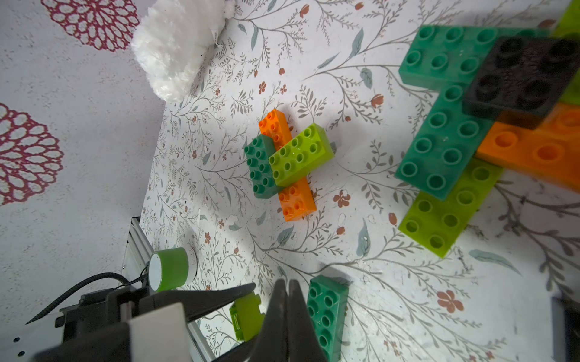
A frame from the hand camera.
Is it the lime-green oblong studded plastic brick @ (307, 151) or the lime green brick @ (436, 220) that's farther from the camera?
=> lime-green oblong studded plastic brick
